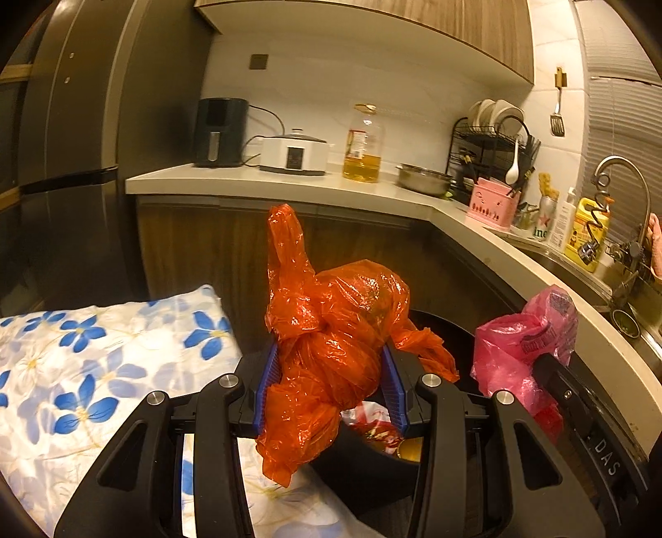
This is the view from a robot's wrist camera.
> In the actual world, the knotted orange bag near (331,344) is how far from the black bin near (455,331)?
28.6 centimeters
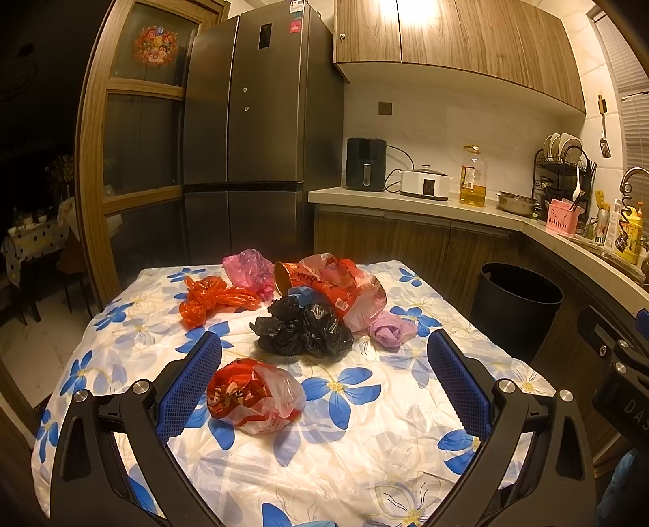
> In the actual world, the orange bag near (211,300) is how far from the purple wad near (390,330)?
29.3 centimeters
